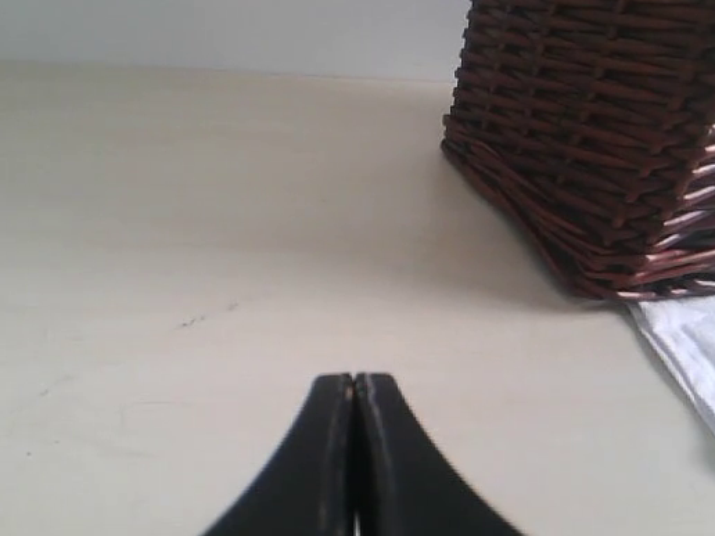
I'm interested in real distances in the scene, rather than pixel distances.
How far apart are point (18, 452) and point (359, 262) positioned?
0.701 ft

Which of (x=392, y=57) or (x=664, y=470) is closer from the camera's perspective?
(x=664, y=470)

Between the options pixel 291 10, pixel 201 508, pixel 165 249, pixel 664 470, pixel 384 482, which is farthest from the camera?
pixel 291 10

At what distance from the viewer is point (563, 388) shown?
361mm

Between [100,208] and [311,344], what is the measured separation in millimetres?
182

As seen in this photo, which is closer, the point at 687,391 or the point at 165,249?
the point at 687,391

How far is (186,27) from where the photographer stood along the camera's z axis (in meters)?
0.606

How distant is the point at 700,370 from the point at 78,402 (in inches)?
12.70

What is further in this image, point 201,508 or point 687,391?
point 687,391

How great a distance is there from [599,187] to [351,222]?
15.8 cm

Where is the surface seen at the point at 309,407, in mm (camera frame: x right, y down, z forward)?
(-7, 21, 101)

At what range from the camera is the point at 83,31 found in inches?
23.54

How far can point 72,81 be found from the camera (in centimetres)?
58.8

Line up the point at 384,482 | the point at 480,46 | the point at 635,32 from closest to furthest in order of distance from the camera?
1. the point at 384,482
2. the point at 635,32
3. the point at 480,46

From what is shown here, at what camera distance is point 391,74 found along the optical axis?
658mm

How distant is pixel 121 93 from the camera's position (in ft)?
1.905

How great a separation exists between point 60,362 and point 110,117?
10.65 inches

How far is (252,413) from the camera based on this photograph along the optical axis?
1.075ft

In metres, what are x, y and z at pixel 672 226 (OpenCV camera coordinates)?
(0.175, -0.023, 0.385)

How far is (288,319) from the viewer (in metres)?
0.380

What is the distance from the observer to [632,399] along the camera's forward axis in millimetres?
359

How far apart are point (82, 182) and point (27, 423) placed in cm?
20.7

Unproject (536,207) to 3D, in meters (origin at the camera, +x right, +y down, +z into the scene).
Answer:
(0.116, -0.039, 0.442)
